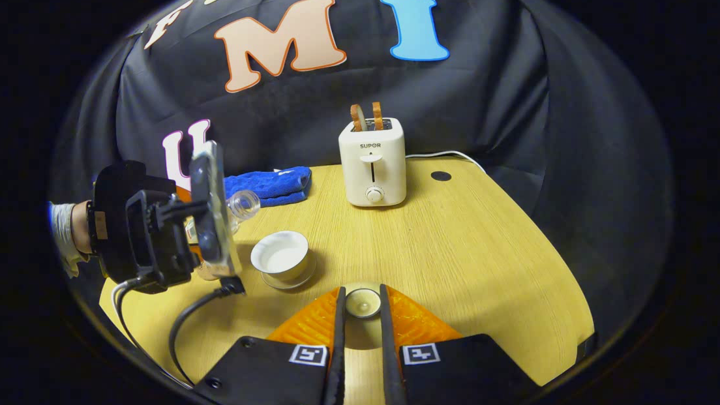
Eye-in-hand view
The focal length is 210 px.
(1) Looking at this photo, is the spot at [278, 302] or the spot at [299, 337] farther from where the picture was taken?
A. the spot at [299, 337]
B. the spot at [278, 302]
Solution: B. the spot at [278, 302]
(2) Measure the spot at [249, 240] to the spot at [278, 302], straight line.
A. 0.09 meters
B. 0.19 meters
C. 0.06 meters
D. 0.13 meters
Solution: B. 0.19 meters
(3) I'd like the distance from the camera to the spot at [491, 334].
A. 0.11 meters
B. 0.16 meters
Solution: B. 0.16 meters
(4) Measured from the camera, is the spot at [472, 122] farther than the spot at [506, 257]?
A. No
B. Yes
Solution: B. Yes
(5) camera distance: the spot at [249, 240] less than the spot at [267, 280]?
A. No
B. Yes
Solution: A. No
